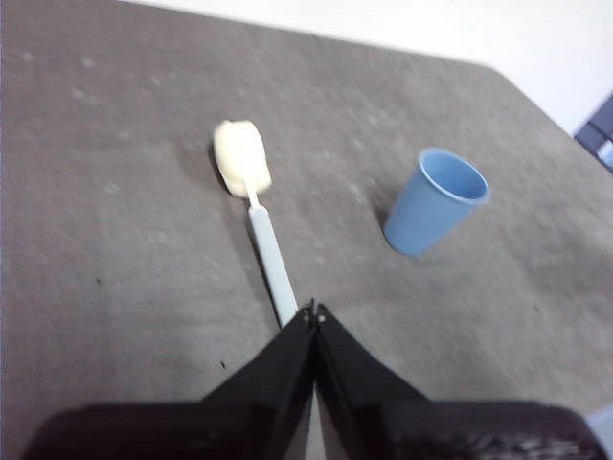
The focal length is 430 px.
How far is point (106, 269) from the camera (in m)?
0.36
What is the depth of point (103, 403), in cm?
29.6
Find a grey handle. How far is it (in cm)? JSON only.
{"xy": [278, 278], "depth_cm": 40.0}
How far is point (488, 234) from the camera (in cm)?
60.1
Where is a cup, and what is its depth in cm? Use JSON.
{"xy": [431, 196], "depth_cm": 44.1}
